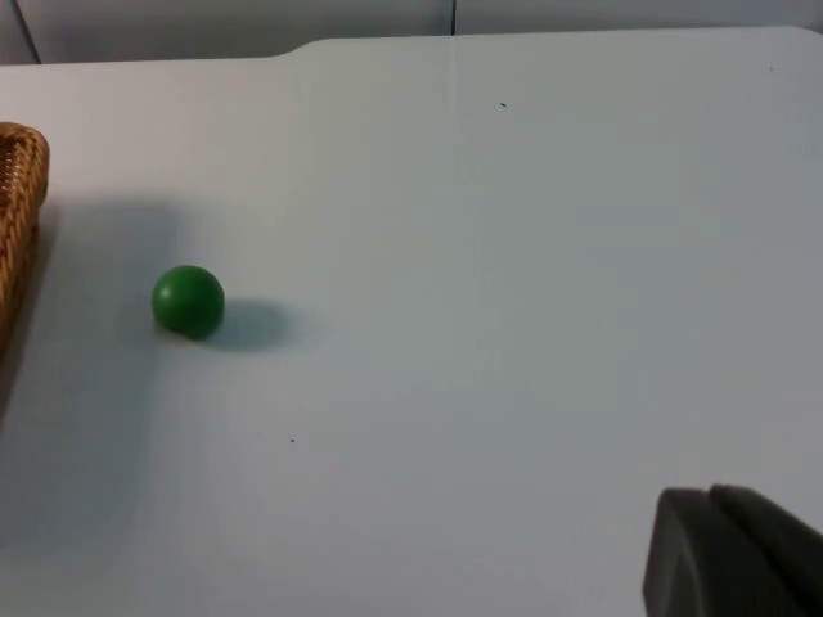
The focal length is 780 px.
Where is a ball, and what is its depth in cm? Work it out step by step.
Pixel: (188, 302)
Endpoints: (188, 265), (188, 338)
Size in pixels = 338 − 265 = 73 px
Real size ≈ 4.4 cm
Depth = focal length × real size / size in pixels = 780 × 4.4 / 73 = 47.0 cm
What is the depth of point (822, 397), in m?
0.46
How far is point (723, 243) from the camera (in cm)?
55.1
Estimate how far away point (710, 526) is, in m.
0.10
